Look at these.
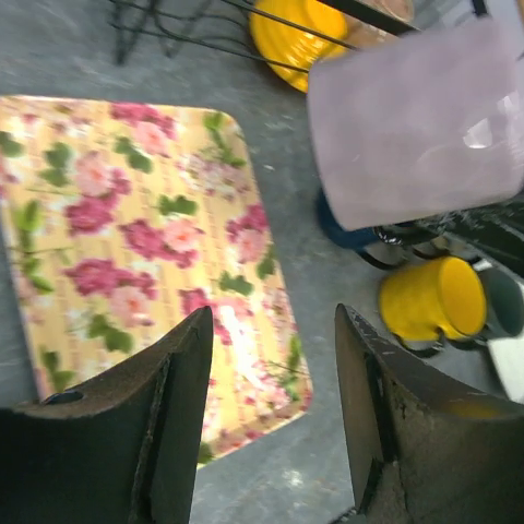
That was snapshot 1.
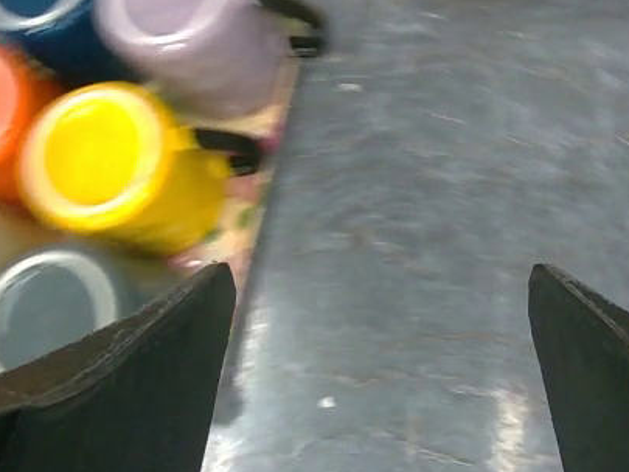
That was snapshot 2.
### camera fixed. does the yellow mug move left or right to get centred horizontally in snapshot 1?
left

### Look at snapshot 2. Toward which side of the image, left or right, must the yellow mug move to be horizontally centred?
right

